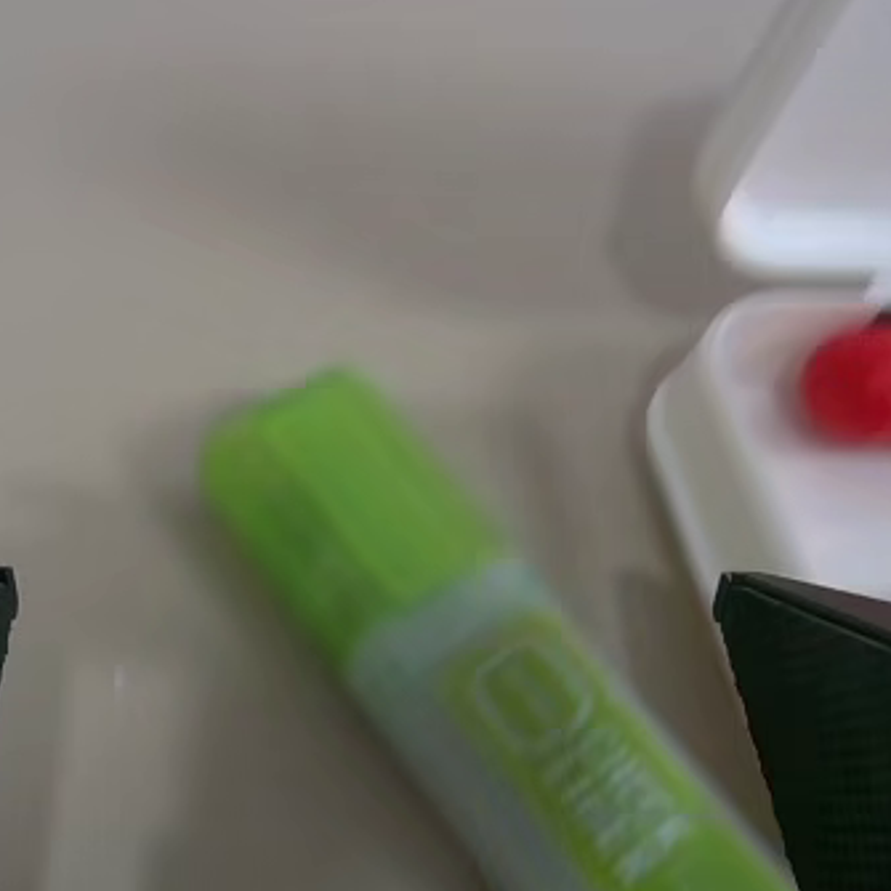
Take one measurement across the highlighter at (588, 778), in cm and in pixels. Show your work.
True size ≈ 2.5 cm
Edges: (478, 861), (659, 726)
Apparent size = √((659 - 478)² + (861 - 726)²) = 226 px
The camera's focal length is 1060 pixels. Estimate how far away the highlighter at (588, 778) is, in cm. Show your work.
Depth = focal length × true size / apparent size = 1060 × 2.5 / 226 = 11.7 cm
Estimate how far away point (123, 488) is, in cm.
13.6
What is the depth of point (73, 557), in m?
0.131
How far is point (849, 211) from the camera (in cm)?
14.9
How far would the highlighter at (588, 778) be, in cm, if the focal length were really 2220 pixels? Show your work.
Depth = focal length × true size / apparent size = 2220 × 2.5 / 226 = 24.6 cm
